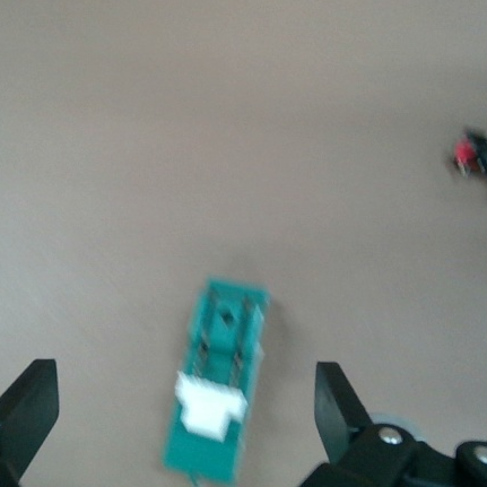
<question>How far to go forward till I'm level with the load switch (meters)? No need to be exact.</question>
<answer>roughly 0.10 meters</answer>
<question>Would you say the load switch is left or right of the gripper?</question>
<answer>right</answer>
